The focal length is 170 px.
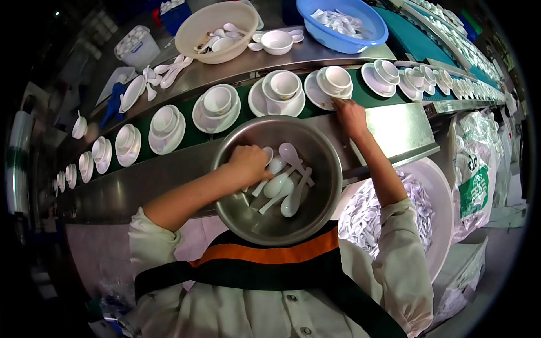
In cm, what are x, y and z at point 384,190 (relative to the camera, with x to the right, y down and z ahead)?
(25.6, 6.9, 31.9)

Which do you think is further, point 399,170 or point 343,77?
point 399,170

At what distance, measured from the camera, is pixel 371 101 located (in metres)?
0.499

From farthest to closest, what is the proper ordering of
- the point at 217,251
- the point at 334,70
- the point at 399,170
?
1. the point at 399,170
2. the point at 334,70
3. the point at 217,251

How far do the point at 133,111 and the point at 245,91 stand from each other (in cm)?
45.0

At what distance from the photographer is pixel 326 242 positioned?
0.782ft

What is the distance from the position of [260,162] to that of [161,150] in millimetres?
353

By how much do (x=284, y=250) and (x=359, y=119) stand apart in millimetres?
327

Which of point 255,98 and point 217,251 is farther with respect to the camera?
point 255,98

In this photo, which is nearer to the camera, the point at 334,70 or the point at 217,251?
the point at 217,251

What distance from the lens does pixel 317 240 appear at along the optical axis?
25.6 cm

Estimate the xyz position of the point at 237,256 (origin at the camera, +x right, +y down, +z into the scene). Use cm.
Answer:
(-4.7, 14.5, 22.9)

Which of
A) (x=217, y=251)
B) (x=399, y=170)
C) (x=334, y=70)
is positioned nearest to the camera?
(x=217, y=251)

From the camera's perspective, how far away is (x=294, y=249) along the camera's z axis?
25.6 centimetres

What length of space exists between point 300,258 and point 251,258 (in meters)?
0.073

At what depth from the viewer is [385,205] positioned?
323 mm

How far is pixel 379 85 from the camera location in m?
0.479

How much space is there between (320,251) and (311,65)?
54.7 centimetres

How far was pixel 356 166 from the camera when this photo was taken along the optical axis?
0.461 metres

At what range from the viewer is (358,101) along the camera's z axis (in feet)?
1.660

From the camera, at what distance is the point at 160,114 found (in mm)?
444

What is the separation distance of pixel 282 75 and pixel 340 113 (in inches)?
7.68

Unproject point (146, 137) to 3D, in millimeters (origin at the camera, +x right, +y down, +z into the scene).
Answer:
(-421, -75, 483)
